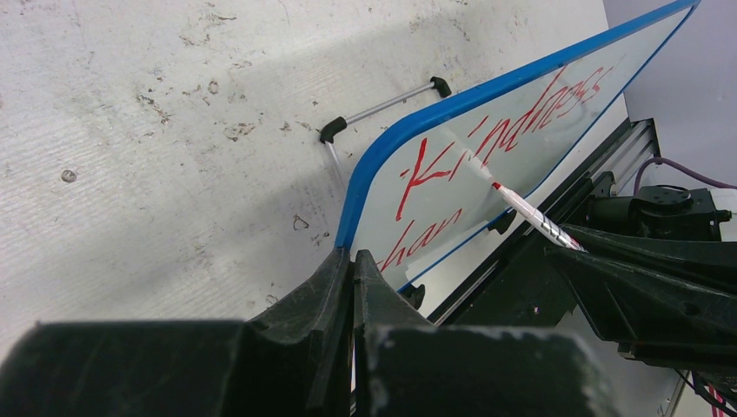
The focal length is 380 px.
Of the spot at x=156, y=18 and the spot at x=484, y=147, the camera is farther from the spot at x=156, y=18.
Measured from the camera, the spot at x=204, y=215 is 24.3 cm away.
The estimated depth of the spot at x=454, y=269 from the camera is 38.8 cm.
